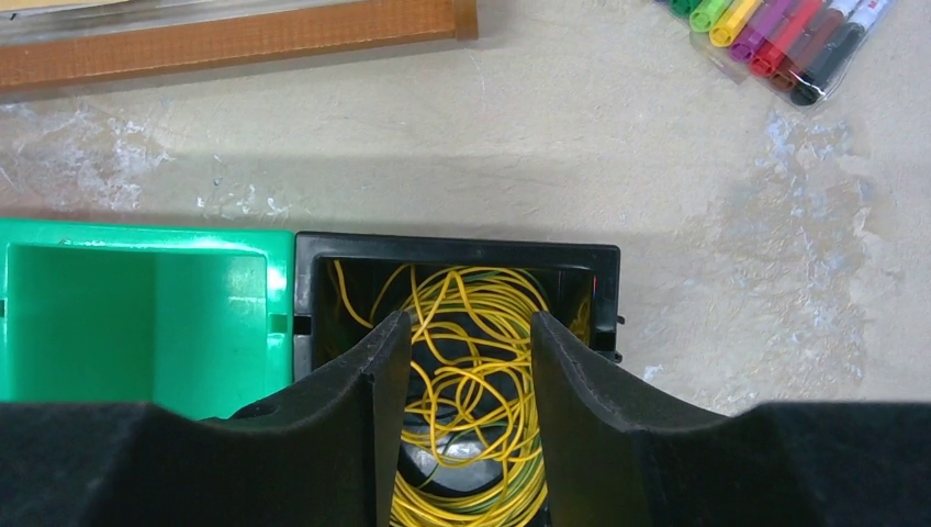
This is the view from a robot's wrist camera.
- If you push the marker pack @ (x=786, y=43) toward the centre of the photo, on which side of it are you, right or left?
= right
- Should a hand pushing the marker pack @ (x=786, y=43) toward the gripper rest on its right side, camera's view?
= yes
